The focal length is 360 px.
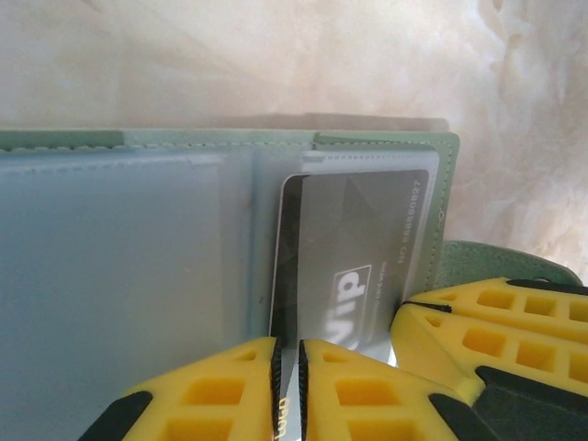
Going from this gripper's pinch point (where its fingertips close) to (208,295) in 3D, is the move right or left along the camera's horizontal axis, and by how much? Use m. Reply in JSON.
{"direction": "left", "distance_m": 0.020}

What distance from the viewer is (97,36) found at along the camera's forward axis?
6.3 centimetres

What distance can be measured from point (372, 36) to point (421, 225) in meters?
0.059

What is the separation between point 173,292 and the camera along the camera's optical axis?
0.264 ft

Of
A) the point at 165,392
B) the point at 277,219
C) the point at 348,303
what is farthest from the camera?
the point at 348,303

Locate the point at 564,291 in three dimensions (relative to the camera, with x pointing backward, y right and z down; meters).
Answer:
(-0.112, 0.087, 0.021)

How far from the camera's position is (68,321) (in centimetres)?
7.1

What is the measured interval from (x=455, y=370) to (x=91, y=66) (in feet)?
0.344

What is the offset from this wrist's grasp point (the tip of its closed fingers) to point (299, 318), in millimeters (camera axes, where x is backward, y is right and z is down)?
(-5, 2, -8)

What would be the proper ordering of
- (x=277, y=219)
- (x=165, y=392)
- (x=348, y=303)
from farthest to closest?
(x=348, y=303), (x=277, y=219), (x=165, y=392)

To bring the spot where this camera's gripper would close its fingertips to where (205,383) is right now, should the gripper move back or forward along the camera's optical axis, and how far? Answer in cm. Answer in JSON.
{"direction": "back", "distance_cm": 2.2}

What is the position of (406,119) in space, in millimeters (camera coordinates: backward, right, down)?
(-110, 36, -32)

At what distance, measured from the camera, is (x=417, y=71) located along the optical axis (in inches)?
4.23

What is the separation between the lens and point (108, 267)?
0.072 meters

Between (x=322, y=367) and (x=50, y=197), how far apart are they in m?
0.061

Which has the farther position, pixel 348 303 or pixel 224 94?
pixel 348 303

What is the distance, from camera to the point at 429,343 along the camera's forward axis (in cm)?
10.2

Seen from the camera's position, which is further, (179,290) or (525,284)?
(525,284)

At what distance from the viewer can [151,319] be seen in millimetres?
80

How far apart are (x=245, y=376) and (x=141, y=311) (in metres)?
0.027

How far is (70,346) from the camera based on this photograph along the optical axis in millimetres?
72

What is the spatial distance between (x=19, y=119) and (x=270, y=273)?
0.197ft

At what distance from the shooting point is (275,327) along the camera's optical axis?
0.096 metres

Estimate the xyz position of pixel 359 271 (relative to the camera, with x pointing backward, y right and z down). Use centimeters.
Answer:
(-10.7, 2.1, 1.4)

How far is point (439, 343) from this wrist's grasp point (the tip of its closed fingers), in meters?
0.041

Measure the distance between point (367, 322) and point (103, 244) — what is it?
0.082m

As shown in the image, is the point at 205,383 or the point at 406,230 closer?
the point at 205,383
